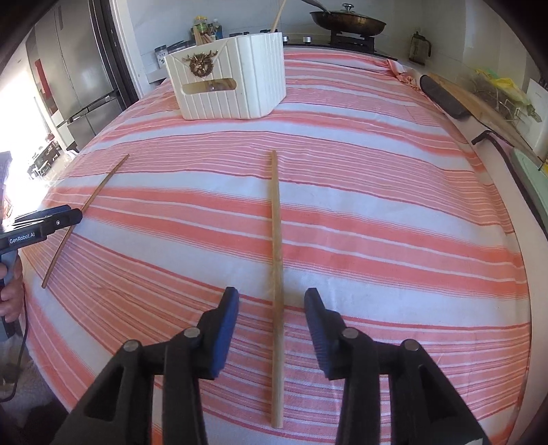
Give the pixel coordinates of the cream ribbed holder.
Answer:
[229, 85]

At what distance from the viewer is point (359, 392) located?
0.05 meters

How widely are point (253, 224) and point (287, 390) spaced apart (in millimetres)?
119

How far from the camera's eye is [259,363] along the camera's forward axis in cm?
10.7

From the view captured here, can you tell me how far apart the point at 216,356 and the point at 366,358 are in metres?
0.06

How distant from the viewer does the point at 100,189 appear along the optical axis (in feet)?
0.73

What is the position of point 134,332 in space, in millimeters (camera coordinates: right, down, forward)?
(-99, 70, 118)

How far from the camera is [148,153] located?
24.9 centimetres

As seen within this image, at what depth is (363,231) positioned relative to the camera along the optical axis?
151mm

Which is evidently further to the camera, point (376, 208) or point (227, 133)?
point (227, 133)

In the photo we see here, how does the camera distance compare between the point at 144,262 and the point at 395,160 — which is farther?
the point at 395,160

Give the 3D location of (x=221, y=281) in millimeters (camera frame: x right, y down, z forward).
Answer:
(-33, 31, 138)

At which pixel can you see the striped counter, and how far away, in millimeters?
(376, 205), 163 millimeters

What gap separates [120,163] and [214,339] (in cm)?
31.3

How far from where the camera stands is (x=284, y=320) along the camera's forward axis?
0.395 feet

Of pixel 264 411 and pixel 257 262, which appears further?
pixel 257 262

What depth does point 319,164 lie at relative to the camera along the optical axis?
0.647 ft

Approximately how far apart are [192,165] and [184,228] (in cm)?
8.7

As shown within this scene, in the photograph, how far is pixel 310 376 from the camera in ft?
0.33
